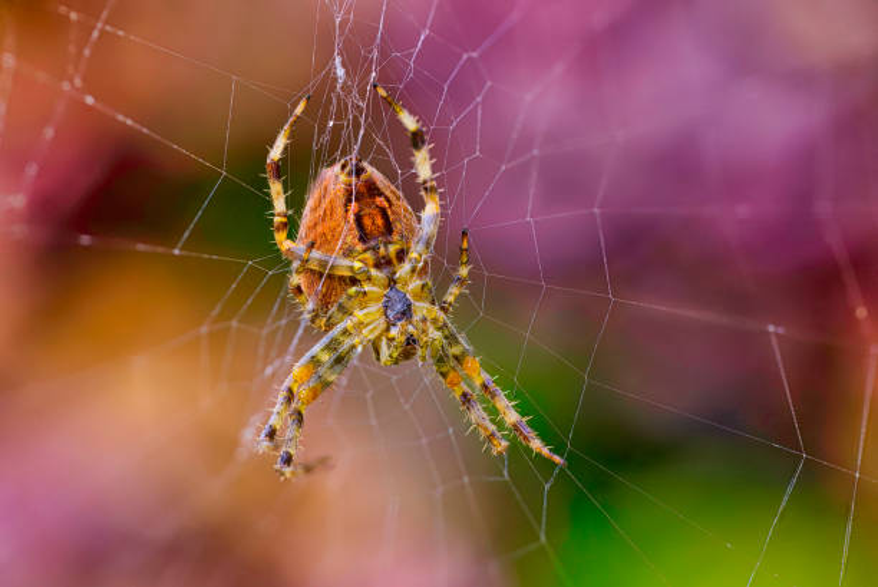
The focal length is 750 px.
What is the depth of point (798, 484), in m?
0.048
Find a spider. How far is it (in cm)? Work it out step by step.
Position in the image: (373, 293)
Edges: (307, 98), (497, 454)
Apparent span = sqrt((497 - 307)^2 + (454 - 98)^2) = 404 px
Real span: about 2.8 cm
Depth = focal length * real span / apparent span = 750 * 2.8 / 404 = 5.2 cm
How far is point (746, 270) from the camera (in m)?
0.048
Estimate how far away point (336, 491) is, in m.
0.069
